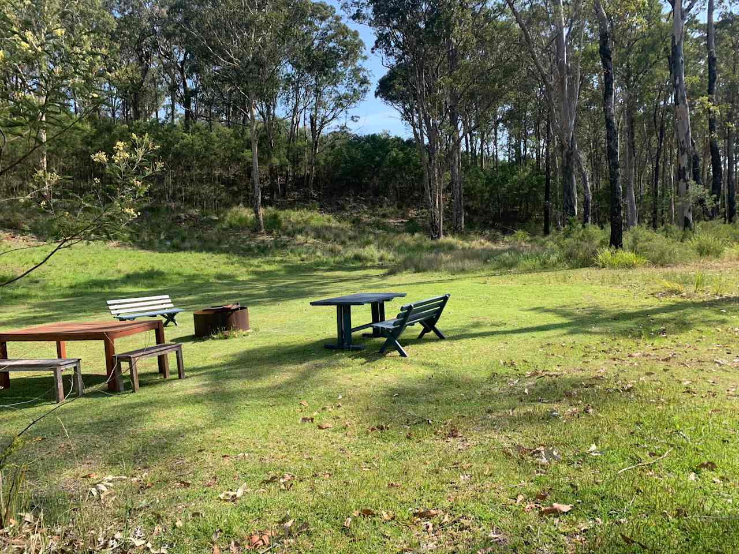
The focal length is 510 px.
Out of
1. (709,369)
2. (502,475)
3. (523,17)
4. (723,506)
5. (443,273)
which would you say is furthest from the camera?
(523,17)

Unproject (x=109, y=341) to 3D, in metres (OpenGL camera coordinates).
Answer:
(-3.20, -0.80, -6.30)

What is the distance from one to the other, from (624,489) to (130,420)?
4.42m

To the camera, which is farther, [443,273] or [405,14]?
[405,14]

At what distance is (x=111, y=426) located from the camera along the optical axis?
4.97 m

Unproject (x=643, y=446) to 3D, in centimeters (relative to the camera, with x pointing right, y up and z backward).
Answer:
(203, -126, -378)

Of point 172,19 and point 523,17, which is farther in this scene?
point 172,19

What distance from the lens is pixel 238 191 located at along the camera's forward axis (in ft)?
144

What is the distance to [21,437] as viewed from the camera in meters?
4.56

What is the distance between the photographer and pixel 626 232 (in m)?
18.8

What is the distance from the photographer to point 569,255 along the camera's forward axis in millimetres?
18156

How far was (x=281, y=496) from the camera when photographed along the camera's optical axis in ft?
11.5

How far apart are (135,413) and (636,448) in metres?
4.68

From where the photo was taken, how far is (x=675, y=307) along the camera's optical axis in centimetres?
931

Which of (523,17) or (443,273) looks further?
(523,17)

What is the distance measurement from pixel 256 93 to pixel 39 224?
1351 inches

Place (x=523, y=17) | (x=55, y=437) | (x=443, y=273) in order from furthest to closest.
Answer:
1. (x=523, y=17)
2. (x=443, y=273)
3. (x=55, y=437)

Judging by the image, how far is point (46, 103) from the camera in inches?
102

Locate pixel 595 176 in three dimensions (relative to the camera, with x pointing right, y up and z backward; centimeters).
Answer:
(2239, 998, -5066)

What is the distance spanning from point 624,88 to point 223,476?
133 feet

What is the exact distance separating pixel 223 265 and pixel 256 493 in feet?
78.8

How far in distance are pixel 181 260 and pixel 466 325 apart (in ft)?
69.8

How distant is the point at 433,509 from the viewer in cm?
325
